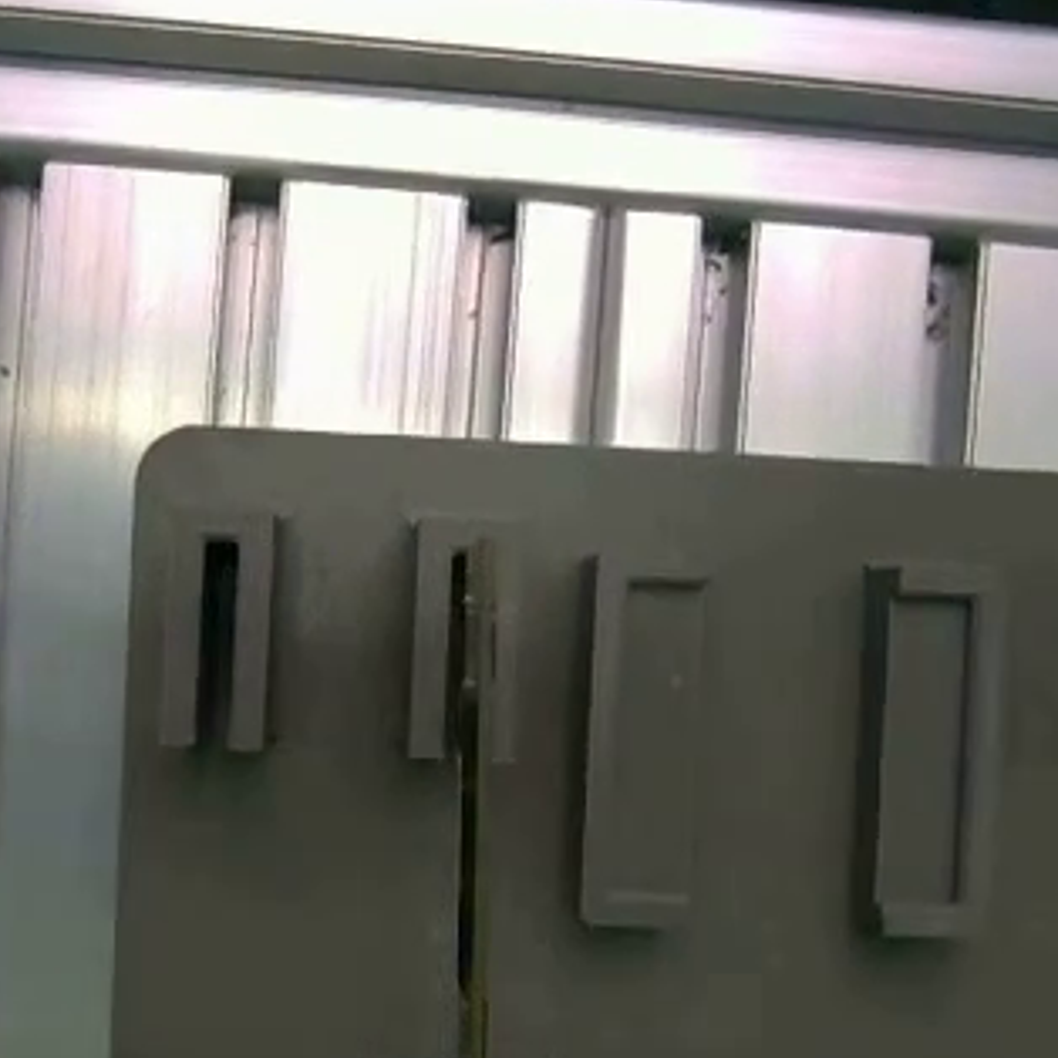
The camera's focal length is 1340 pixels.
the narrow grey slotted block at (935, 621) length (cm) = 6
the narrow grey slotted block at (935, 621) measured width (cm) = 2
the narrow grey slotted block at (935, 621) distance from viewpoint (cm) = 21
